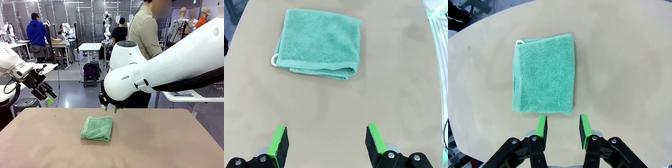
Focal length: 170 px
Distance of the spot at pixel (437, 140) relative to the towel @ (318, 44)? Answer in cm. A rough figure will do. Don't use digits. forty centimetres
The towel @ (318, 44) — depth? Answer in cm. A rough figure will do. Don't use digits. forty centimetres
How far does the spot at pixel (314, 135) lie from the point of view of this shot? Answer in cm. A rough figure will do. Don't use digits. thirty-four centimetres
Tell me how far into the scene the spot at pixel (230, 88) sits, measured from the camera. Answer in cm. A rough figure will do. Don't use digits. thirty-four centimetres
